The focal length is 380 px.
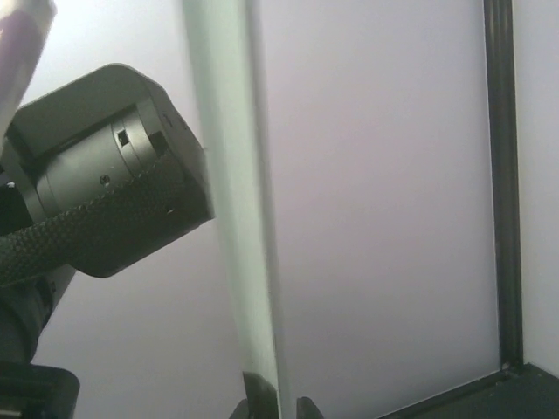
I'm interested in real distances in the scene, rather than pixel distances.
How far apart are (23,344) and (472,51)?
725mm

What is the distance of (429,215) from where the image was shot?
0.646 meters

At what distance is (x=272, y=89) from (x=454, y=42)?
1.064 ft

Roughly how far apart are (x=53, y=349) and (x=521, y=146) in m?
0.778

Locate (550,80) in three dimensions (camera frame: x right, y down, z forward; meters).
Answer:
(0.409, -0.194, 0.576)

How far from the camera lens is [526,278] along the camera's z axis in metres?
0.680

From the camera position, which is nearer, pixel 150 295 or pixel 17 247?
pixel 17 247

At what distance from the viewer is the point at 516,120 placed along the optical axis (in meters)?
0.640

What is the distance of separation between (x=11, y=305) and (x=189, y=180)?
0.070 meters

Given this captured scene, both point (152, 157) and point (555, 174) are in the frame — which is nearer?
point (152, 157)

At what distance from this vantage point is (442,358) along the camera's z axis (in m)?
0.685

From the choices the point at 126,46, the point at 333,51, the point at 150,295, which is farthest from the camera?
the point at 333,51

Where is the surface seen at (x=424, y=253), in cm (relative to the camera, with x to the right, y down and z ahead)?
(24.6, 7.5, 65.0)

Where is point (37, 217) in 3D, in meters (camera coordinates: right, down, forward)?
(-0.084, 0.003, 0.129)

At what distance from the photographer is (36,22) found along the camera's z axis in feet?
0.263

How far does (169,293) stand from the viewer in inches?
20.73

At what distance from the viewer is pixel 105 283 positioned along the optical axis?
0.499 meters

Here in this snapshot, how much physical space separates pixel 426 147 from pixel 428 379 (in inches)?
16.23

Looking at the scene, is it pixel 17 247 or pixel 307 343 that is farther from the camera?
pixel 307 343

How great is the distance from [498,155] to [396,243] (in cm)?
23.8

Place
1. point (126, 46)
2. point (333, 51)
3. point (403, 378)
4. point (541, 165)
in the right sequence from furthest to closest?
point (403, 378) → point (541, 165) → point (333, 51) → point (126, 46)

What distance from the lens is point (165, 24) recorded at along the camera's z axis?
19.13 inches

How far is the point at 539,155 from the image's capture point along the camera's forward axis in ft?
2.018
